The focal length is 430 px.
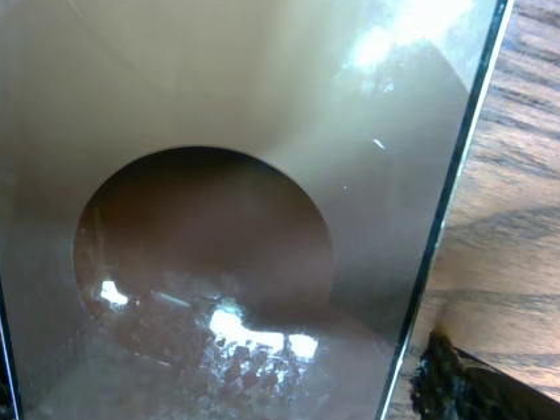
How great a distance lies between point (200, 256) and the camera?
7.7cm

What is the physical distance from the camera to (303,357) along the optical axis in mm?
88

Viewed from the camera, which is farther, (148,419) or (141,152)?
(148,419)

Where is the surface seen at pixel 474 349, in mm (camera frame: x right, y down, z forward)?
(42, 30, 98)

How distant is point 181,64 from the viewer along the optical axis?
65 millimetres

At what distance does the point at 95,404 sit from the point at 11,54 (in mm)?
72

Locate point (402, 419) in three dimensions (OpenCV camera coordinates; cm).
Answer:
(2.9, 5.0, 10.5)

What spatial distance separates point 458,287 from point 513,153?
2.8cm

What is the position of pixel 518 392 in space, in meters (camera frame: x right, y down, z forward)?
(0.038, 0.030, 0.074)

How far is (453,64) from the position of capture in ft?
0.237

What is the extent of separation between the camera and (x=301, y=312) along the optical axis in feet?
0.277

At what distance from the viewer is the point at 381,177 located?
77 millimetres

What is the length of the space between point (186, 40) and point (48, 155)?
30mm

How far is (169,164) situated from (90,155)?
0.013 meters

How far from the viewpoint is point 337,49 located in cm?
6.7

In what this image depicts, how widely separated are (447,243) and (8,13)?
0.281ft

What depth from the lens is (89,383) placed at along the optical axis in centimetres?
8.6

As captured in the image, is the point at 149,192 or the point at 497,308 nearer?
the point at 149,192

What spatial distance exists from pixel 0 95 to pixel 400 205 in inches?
2.77

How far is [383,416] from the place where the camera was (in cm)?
10.0

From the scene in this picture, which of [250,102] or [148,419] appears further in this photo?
[148,419]
